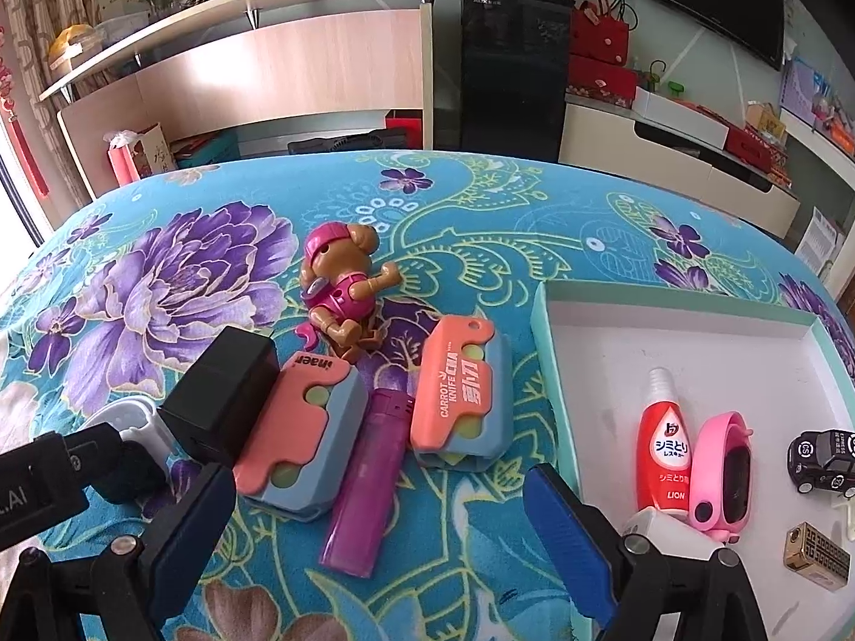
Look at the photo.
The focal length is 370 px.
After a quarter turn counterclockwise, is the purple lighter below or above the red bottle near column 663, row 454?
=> Below.
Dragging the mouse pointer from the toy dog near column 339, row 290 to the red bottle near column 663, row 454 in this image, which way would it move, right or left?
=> Right.
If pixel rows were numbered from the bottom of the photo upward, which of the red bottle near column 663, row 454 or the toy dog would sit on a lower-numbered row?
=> The red bottle.
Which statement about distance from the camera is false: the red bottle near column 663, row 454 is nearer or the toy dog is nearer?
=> The toy dog is nearer.
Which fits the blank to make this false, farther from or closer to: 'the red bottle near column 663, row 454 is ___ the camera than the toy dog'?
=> Farther from.
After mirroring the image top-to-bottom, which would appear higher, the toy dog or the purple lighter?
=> The purple lighter.
